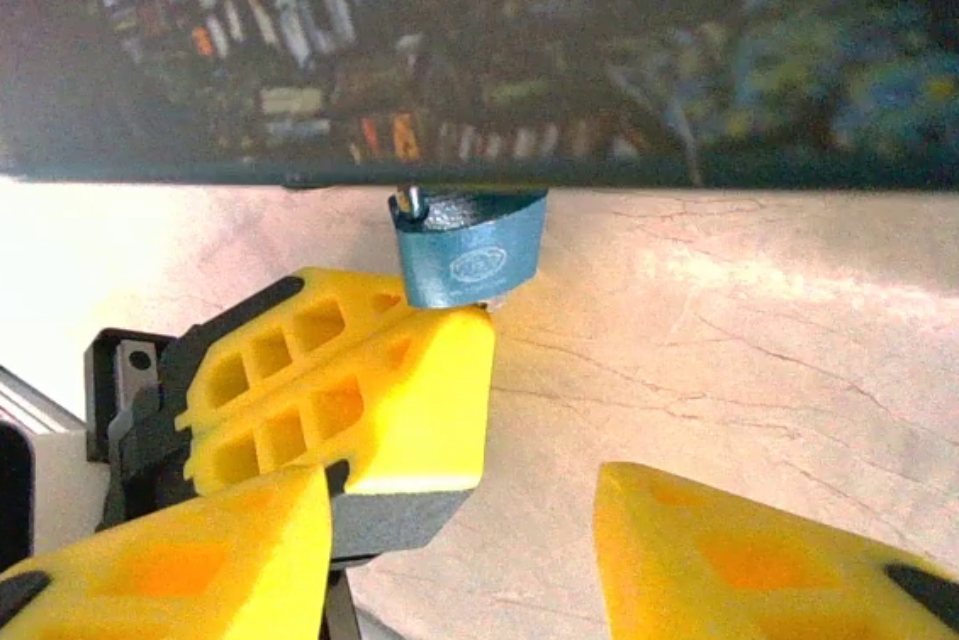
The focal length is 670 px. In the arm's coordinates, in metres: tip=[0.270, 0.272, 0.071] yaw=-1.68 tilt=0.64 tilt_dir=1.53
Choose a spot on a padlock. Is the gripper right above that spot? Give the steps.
Padlock: pixel (465, 253)
Spot straight below the gripper: (636, 300)
Offset right in the picture: about -0.017 m
Offset up in the picture: about 0.021 m
Picture right, in the arm's axes = (cos(yaw), sin(yaw)) = (cos(-1.68), sin(-1.68)) = (-0.109, -0.994)
Picture up, in the arm's axes = (-sin(yaw), cos(yaw)) = (0.994, -0.109)
Move = offset right * picture right + offset up * picture up = -0.017 * (-0.109, -0.994) + 0.021 * (0.994, -0.109) = (0.023, 0.015) m
Goal = tip + move = (0.270, 0.272) + (0.023, 0.015) = (0.293, 0.287) m
Distance to move = sqrt(0.023^2 + 0.015^2) = 0.027 m
Lined up (within 0.02 m)? 0.027 >= 0.02, so no
